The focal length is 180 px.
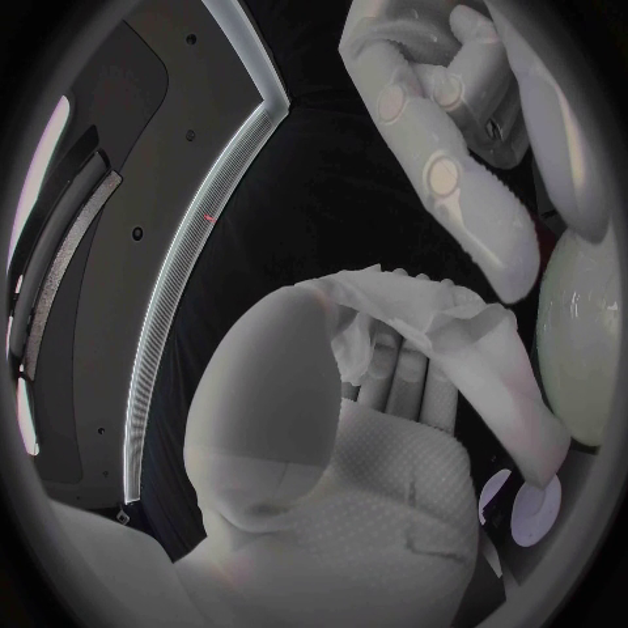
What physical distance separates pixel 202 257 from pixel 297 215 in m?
0.681

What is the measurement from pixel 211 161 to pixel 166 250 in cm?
53.9

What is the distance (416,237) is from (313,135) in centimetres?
87.0

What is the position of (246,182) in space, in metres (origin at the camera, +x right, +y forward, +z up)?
(-0.469, 1.023, 0.720)

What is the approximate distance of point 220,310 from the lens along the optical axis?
0.858 metres

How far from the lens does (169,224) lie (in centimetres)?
81.2

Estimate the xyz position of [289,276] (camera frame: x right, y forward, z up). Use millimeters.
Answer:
(-115, 772, 136)

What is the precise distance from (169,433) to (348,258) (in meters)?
1.367

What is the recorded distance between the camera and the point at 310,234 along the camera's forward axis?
2.572 feet

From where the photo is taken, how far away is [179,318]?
0.960 m

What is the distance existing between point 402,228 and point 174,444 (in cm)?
158.6

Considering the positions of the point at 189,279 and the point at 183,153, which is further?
the point at 189,279

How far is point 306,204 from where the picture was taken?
828 mm

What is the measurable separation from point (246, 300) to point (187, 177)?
77.0cm

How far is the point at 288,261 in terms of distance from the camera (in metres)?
0.791

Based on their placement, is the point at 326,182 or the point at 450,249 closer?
the point at 450,249

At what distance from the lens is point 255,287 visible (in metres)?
0.817

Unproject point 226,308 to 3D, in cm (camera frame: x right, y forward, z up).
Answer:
(-45.7, 84.7, 2.9)

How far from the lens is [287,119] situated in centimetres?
108.0

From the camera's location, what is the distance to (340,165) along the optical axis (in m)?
0.821
